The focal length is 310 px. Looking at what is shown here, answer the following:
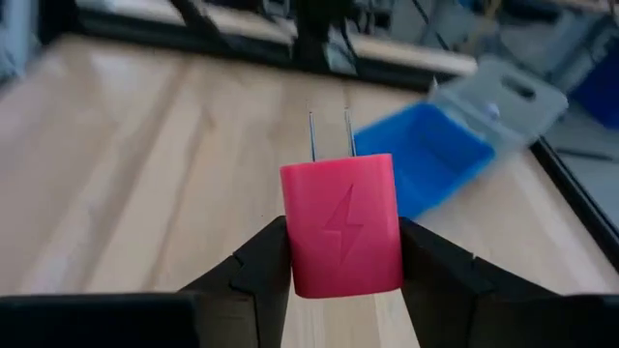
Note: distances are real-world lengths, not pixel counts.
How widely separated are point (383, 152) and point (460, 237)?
13.5 cm

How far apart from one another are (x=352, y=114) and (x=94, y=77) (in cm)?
34.6

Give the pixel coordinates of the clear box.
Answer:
[512, 92]

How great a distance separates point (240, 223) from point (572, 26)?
3198 millimetres

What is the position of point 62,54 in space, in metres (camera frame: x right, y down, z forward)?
(-0.336, -0.162, 0.416)

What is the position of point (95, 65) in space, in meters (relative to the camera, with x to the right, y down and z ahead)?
(-0.290, -0.147, 0.414)

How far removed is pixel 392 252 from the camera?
86mm

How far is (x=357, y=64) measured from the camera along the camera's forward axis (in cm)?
51.2

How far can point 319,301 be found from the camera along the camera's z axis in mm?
263

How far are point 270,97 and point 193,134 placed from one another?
12.9 cm

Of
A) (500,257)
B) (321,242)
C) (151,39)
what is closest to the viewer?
(321,242)

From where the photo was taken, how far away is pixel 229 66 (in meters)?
0.475

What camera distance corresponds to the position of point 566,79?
2552mm

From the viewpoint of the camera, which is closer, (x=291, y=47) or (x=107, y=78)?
(x=107, y=78)

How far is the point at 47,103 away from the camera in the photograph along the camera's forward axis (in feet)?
1.154

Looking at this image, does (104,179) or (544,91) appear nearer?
(104,179)

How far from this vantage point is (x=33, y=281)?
23.0 centimetres

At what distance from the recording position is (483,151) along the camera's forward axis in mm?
367
